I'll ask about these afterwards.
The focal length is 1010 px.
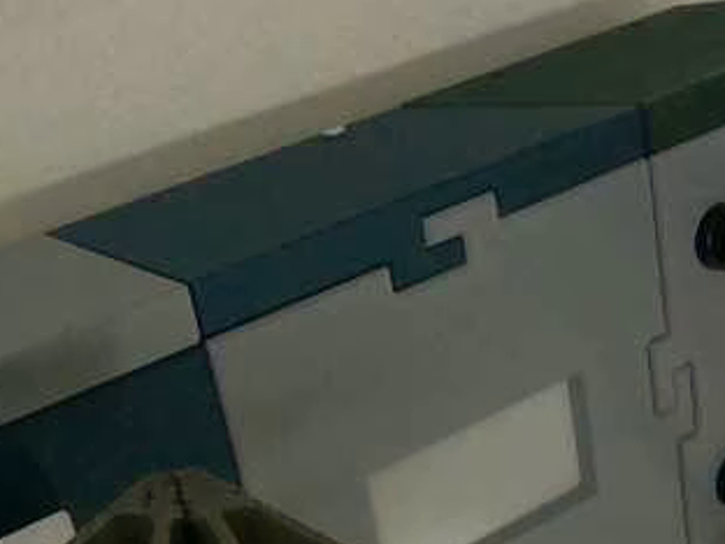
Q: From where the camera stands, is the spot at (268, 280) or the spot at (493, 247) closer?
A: spot at (268, 280)
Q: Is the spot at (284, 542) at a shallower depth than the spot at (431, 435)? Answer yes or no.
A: Yes
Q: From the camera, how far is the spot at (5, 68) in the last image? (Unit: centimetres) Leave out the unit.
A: 22.1
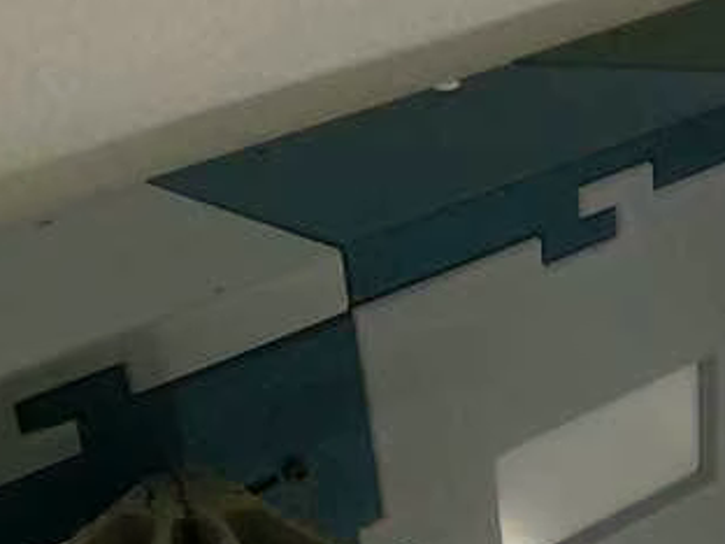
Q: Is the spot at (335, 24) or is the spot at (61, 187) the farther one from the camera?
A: spot at (335, 24)
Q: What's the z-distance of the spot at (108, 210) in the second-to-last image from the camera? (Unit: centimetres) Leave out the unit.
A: 22.8
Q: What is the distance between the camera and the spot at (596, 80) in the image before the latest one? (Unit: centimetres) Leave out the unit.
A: 24.2
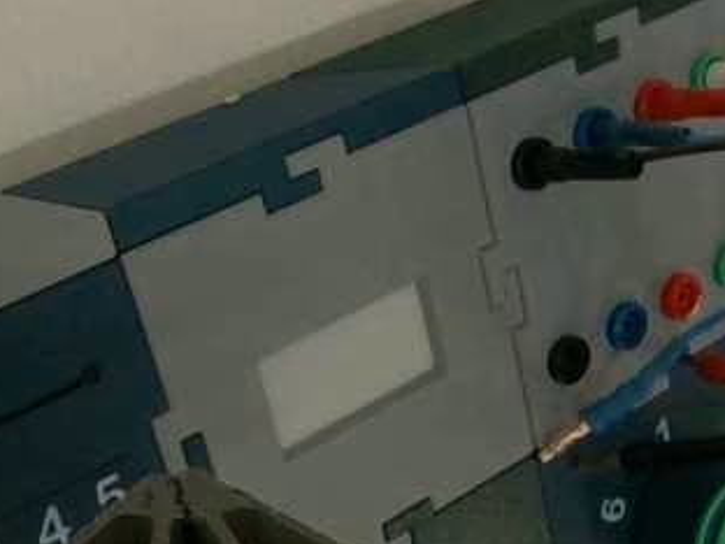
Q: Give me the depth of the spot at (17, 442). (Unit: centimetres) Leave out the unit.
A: 19.9
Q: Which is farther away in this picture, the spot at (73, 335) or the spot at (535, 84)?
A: spot at (535, 84)
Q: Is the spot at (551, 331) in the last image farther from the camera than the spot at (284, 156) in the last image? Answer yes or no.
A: Yes
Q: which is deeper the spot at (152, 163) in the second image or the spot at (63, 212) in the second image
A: spot at (152, 163) in the second image
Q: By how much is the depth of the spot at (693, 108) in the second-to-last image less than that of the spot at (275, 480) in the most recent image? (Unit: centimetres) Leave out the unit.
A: 4.7
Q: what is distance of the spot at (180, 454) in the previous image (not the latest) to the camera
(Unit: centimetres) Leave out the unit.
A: 14.4
